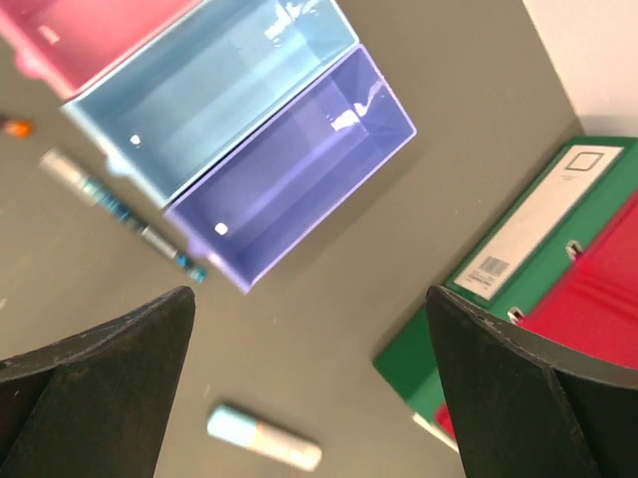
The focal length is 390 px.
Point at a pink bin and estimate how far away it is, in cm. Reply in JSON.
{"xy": [70, 42], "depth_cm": 26.5}
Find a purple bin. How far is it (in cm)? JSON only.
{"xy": [249, 211], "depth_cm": 32.3}
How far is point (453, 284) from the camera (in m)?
0.380
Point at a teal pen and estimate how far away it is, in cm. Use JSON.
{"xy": [56, 163], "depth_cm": 27.8}
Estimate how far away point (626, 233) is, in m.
0.356
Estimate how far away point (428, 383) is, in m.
0.325
